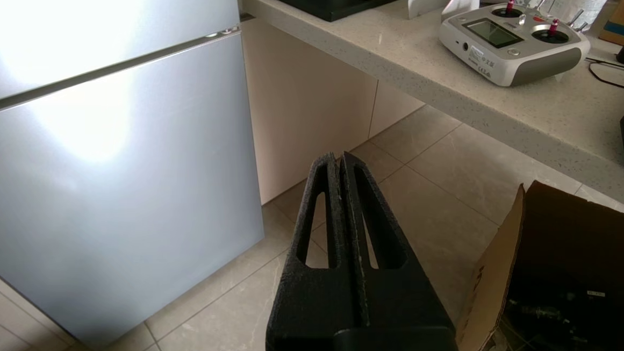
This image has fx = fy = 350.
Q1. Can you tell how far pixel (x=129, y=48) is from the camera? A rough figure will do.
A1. 60cm.

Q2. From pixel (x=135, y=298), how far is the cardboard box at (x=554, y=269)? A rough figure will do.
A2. 129cm.

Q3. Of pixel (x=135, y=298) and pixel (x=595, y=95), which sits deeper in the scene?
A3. Pixel (x=135, y=298).

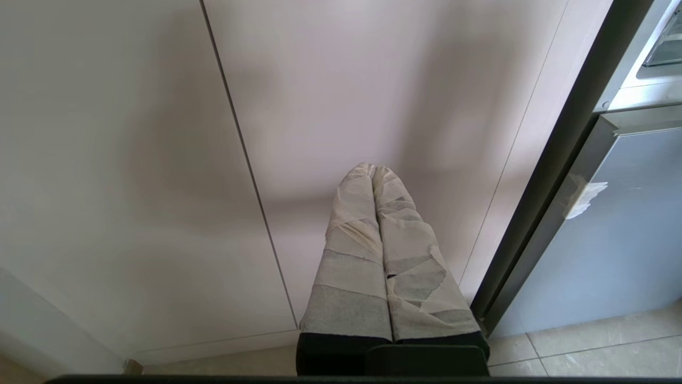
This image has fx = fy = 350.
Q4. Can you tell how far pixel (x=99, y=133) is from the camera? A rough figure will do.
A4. 50cm.

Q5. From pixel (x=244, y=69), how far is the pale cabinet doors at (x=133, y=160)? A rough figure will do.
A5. 23cm.

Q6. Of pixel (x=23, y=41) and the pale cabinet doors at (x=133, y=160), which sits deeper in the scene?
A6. The pale cabinet doors at (x=133, y=160).

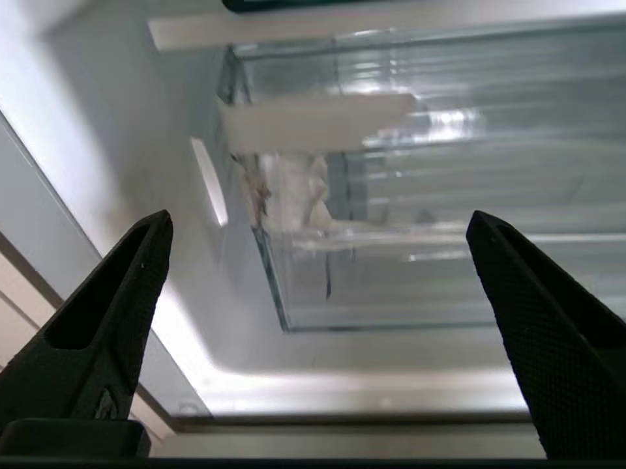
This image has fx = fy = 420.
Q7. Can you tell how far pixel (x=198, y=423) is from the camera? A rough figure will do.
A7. 26cm.

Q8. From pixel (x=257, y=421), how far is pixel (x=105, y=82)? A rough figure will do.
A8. 22cm.

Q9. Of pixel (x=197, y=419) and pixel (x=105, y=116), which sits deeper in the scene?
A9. Pixel (x=197, y=419).

